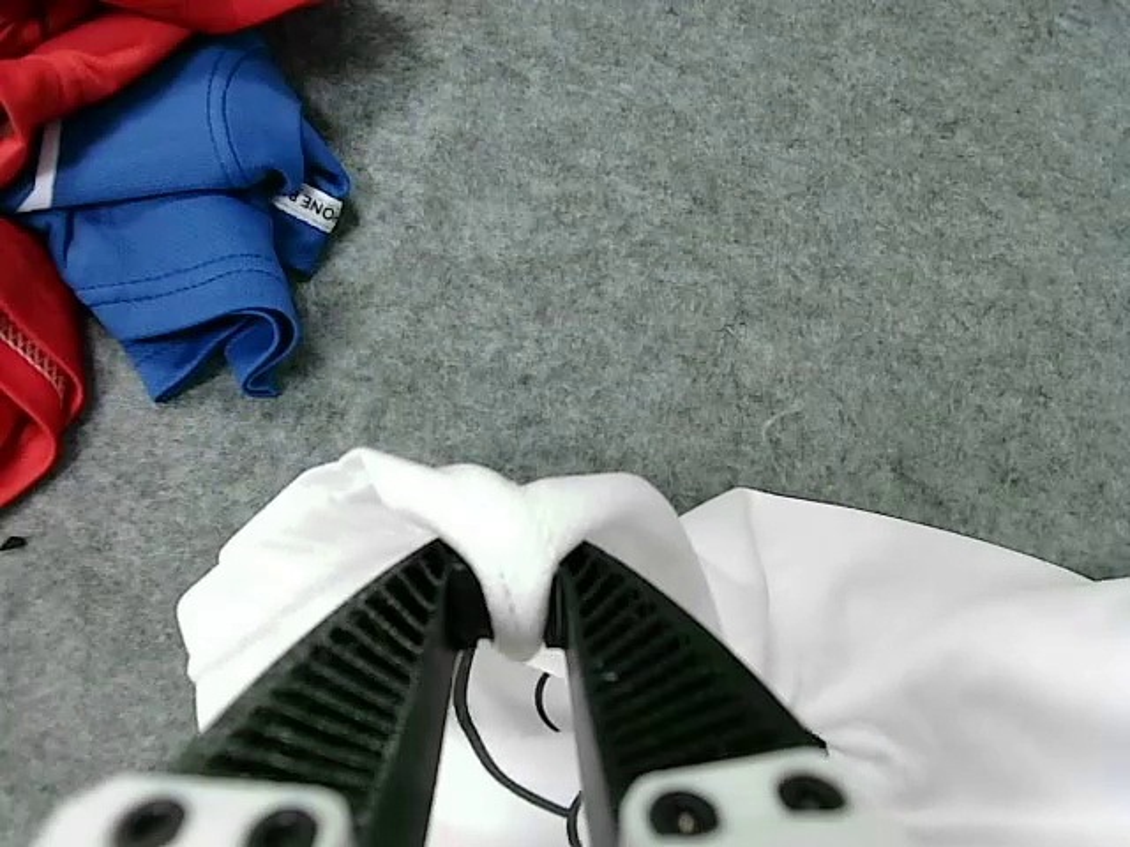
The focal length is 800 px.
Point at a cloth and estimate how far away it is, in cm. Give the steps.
Position in the image: (173, 194)
Edge pixels: (114, 97), (280, 361)
Span in pixels = sqrt((280 - 114)^2 + (361 - 97)^2) = 312 px
Physical span ≈ 9.8 cm
Depth = focal length * physical span / span in pixels = 800 * 9.8 / 312 = 25.1 cm
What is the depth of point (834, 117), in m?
0.282
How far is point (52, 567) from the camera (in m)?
0.244
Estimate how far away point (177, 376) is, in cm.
25.3
